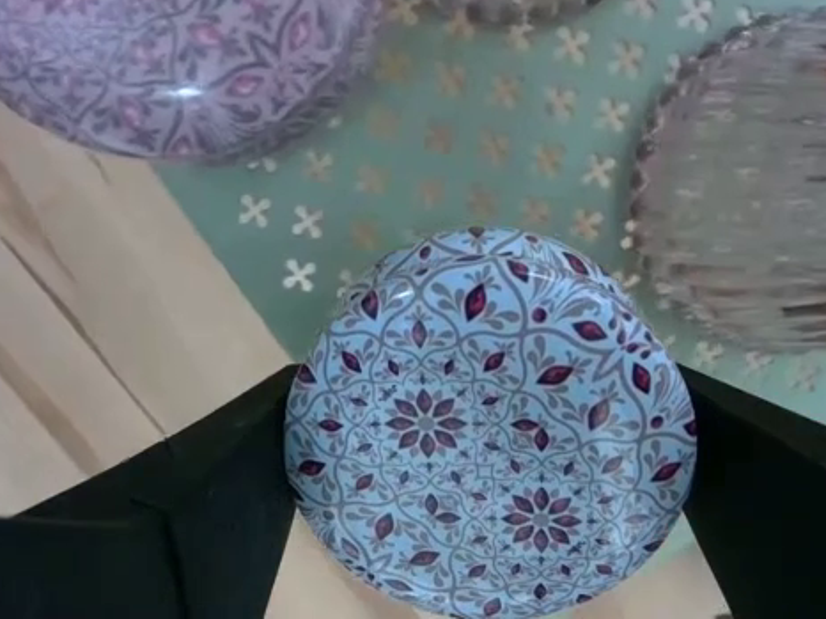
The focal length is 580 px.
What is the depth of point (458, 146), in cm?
11.0
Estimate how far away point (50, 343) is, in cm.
26.0
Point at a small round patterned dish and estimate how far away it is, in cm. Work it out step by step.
Location: (490, 431)
Endpoints: (286, 436), (693, 436)
Apparent size = 693 - 286 = 407 px
Physical size: about 6.0 cm
Distance = focal length * physical size / apparent size = 580 * 6.0 / 407 = 8.6 cm
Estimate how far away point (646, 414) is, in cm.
8.1
